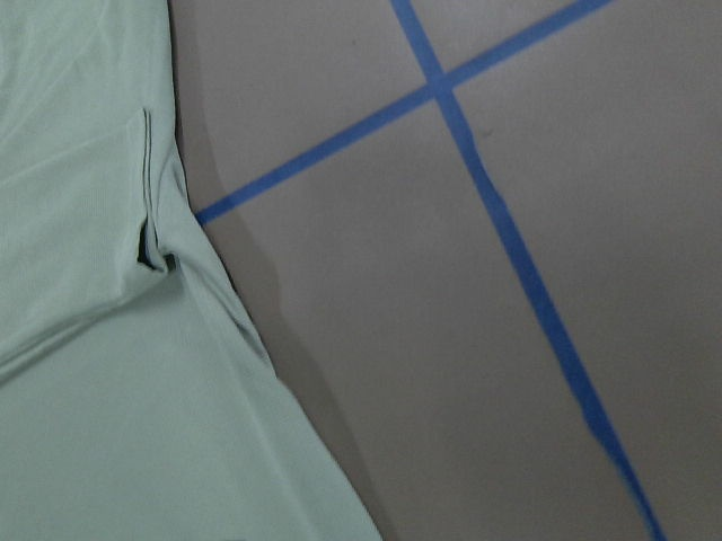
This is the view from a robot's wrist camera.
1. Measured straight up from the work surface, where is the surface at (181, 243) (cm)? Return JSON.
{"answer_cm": 1.9}
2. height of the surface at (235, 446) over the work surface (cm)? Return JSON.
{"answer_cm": 0.0}
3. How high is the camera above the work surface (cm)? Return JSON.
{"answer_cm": 26.6}
